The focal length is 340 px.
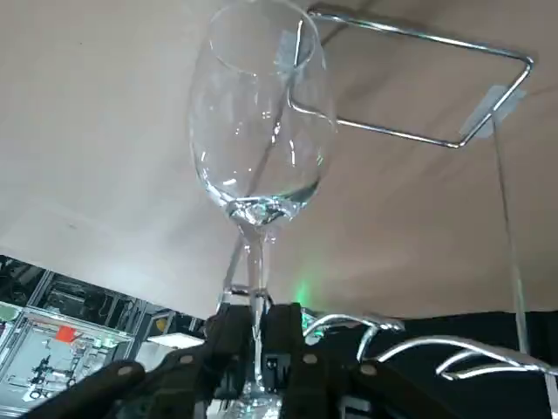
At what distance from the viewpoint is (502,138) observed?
0.36 metres

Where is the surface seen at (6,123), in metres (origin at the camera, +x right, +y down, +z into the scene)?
(-0.427, -0.139, 0.519)

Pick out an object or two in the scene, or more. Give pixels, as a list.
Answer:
- stem (256, 262)
- goblet (261, 130)

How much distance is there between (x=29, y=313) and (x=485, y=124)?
5.70 m

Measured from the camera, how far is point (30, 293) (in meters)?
4.52

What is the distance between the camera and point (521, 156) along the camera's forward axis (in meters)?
0.37

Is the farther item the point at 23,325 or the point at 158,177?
the point at 23,325

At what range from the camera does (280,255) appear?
763 mm

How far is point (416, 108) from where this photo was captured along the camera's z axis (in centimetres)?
34.6

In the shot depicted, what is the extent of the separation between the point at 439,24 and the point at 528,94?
4.50 inches

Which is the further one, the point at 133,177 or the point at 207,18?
the point at 133,177

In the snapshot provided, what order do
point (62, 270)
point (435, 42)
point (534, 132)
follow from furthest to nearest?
point (62, 270) > point (534, 132) > point (435, 42)

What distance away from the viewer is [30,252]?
1236mm

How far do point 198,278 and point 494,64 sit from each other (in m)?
0.96

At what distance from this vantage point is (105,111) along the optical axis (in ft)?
1.47

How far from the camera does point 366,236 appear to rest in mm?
602

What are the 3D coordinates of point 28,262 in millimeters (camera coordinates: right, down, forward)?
(-1046, 203, 1380)

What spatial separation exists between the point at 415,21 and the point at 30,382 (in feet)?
20.75
